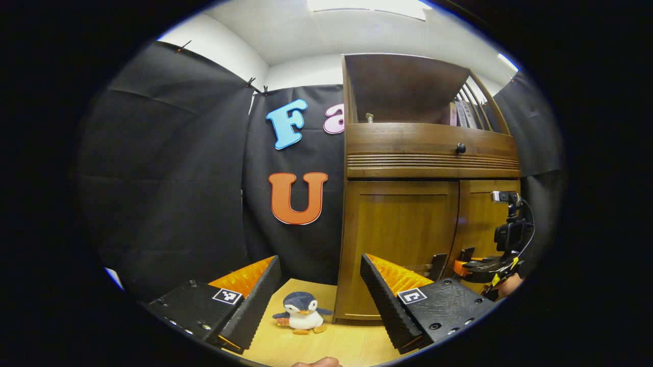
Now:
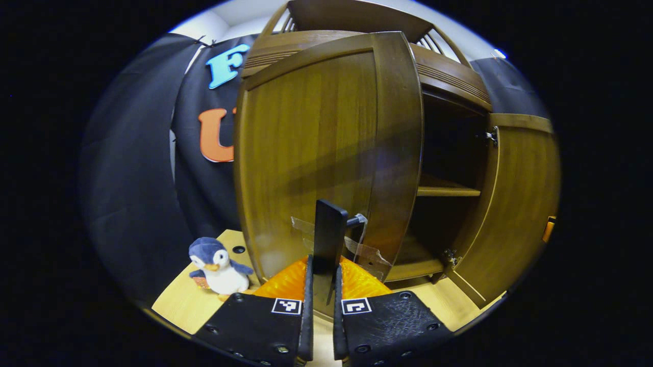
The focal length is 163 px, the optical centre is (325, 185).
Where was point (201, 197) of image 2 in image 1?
[269, 250]
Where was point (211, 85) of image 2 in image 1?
[277, 146]
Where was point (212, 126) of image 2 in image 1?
[283, 190]
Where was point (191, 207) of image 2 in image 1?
[255, 258]
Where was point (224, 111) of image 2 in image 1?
[294, 176]
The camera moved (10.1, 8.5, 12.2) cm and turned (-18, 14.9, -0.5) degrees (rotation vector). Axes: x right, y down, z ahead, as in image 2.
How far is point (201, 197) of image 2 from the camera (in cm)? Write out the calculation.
In image 1: (269, 250)
Lens distortion: too large to triangulate
Depth ~ 62.0 cm
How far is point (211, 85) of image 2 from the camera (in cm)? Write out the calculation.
In image 1: (277, 146)
Lens distortion: too large to triangulate
Depth ~ 48.1 cm
